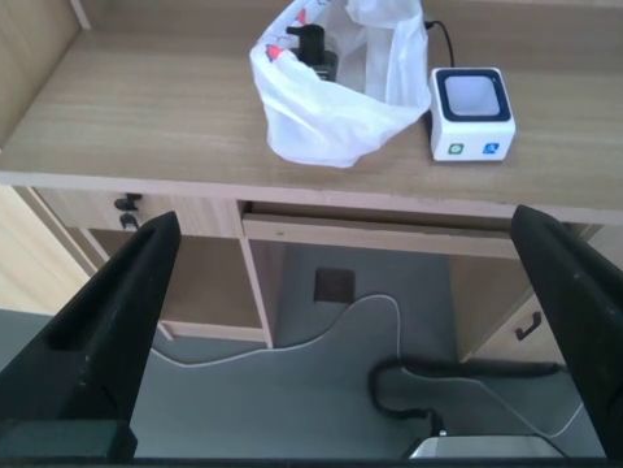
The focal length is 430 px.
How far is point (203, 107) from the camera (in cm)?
62.5
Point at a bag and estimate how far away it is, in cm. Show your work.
Location: (334, 118)
Edges: (256, 83), (427, 83)
Apparent size = 427 - 256 = 171 px
Actual size ~ 21.9 cm
Depth = focal length * actual size / apparent size = 430 * 21.9 / 171 = 55.1 cm
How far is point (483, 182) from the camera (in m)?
0.552
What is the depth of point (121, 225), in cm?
65.3
